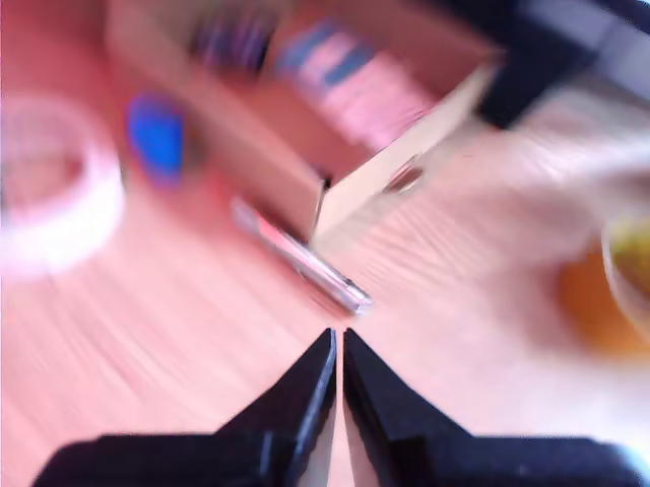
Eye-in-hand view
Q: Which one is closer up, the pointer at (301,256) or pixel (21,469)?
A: pixel (21,469)
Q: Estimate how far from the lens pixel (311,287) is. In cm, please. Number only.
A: 31.2
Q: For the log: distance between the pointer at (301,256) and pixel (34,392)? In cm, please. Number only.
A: 17.2
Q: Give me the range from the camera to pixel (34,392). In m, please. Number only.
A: 0.254
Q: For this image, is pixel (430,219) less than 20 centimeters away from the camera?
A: no
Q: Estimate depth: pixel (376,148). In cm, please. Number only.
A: 39.3
